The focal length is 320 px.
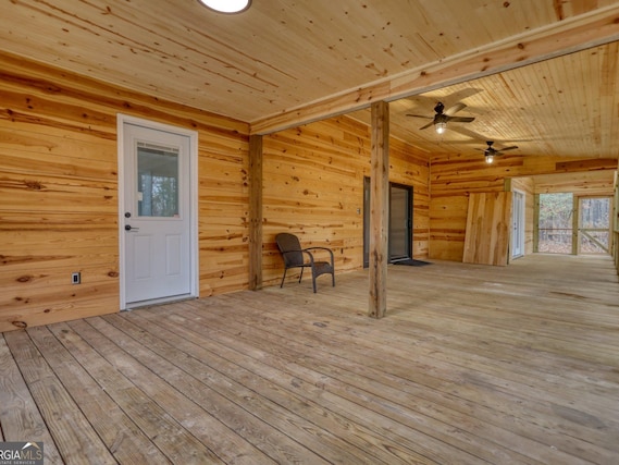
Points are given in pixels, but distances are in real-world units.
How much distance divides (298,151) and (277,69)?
2.20m

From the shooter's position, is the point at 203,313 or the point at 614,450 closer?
the point at 614,450

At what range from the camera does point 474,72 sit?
2.56 metres

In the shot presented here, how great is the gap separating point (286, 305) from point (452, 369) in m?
2.02

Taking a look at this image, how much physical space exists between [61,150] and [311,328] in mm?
2870

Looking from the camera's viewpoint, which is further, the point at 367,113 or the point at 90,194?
the point at 367,113

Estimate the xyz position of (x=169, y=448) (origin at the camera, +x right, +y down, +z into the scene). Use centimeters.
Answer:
(-59, 90, 135)

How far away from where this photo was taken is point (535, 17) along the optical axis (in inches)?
83.3

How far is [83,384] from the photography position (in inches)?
74.0

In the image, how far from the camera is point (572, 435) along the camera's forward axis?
4.45ft

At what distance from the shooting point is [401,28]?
90.8 inches

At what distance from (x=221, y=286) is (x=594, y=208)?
1315 centimetres

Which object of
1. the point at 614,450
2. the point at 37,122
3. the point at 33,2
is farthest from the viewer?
the point at 37,122

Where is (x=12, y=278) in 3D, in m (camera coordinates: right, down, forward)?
(-2.58, 0.40, 2.86)

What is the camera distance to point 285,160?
4.95 meters

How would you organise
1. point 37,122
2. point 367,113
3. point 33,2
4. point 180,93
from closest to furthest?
point 33,2, point 37,122, point 180,93, point 367,113

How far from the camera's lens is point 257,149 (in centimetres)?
451

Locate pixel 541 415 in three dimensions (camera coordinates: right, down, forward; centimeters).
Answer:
(114, 90, 150)

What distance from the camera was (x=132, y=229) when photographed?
140 inches

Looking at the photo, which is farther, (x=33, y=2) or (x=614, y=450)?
(x=33, y=2)

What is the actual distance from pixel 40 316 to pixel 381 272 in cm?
320

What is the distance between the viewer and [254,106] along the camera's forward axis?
12.7ft

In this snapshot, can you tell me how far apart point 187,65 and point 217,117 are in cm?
130
